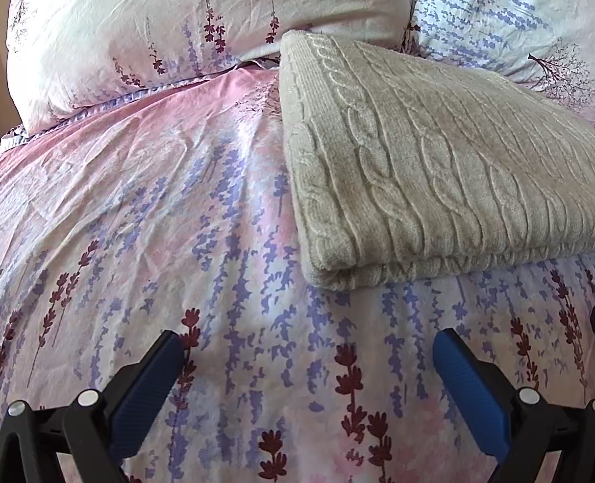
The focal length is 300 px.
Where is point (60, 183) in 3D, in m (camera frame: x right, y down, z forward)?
(-0.201, -0.051, 0.193)

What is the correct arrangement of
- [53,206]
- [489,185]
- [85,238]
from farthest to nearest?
[53,206] > [85,238] > [489,185]

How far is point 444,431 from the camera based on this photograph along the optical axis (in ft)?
0.272

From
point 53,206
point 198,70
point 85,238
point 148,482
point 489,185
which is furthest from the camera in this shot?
point 198,70

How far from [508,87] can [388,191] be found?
0.191 meters

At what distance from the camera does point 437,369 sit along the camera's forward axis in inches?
3.88

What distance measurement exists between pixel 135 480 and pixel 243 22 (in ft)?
1.082

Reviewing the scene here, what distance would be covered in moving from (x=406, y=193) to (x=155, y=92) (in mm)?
299

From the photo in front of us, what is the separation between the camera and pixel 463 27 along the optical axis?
0.755 ft

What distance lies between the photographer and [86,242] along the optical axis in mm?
151

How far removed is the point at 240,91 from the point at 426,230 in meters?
0.221

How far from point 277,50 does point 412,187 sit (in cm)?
23.7

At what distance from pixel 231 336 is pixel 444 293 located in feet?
0.309

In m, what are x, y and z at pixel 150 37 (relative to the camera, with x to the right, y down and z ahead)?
(-0.140, -0.193, 0.211)

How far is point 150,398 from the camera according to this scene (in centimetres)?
7.8

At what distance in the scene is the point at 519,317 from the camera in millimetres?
111

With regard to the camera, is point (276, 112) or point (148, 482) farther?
point (276, 112)

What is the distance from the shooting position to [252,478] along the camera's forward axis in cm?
7.9

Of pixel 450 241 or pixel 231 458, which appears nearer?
pixel 231 458

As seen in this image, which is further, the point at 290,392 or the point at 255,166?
the point at 255,166

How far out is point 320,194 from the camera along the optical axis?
116mm

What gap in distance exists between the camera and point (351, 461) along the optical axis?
0.080m

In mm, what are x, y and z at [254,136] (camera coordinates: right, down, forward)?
(-29, -70, 192)
